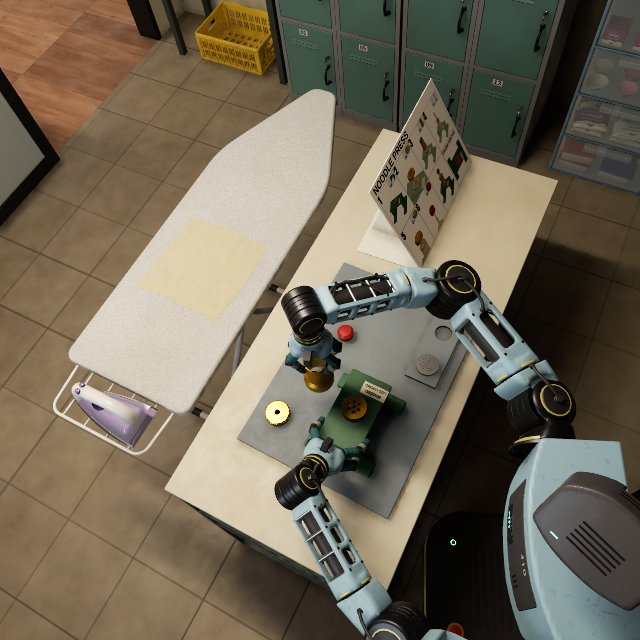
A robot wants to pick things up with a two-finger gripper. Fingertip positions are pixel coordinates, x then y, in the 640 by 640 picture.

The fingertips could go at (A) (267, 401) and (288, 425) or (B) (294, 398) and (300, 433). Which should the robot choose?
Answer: A

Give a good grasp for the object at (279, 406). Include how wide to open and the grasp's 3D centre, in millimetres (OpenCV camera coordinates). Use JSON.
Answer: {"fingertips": [[261, 420], [293, 406]], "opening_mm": 85, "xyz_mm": [-102, 227, 1443]}

